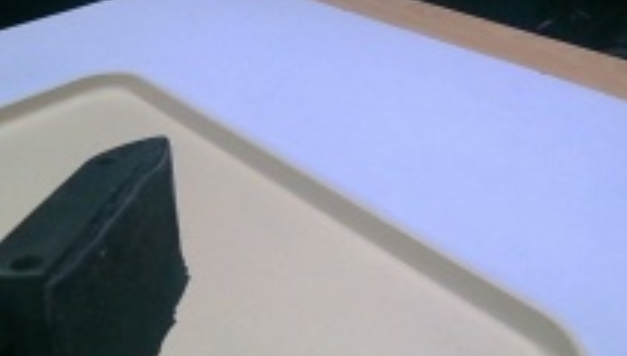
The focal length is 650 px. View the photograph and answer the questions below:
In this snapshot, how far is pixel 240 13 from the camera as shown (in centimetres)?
57.8

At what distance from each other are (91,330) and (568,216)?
11.20 inches

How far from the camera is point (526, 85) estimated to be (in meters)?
0.43

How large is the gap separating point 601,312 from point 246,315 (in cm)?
14.6

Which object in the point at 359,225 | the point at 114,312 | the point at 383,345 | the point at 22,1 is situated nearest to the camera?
the point at 114,312

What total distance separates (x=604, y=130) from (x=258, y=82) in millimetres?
233

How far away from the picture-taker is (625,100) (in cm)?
43.8

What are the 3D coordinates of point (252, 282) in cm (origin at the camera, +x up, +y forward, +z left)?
(-4.5, 29.2, 2.6)

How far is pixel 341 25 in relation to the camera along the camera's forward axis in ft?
1.77

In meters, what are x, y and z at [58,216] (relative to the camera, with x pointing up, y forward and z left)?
(-0.004, 0.076, 0.029)

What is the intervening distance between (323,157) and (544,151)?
0.13m

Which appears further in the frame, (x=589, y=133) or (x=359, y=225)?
(x=589, y=133)

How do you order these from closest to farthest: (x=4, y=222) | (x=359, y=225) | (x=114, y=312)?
(x=114, y=312)
(x=359, y=225)
(x=4, y=222)

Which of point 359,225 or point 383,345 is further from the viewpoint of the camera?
point 359,225

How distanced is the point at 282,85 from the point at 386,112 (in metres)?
0.08

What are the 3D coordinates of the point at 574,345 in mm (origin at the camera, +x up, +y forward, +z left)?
(-60, 232, -94)

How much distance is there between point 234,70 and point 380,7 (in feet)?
0.67

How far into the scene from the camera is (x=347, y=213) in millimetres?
315

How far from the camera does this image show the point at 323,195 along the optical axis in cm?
32.5

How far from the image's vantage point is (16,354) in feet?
0.22

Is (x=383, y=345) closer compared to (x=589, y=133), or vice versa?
(x=383, y=345)

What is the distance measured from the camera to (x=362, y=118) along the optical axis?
408 mm

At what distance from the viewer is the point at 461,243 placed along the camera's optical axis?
30.5 cm
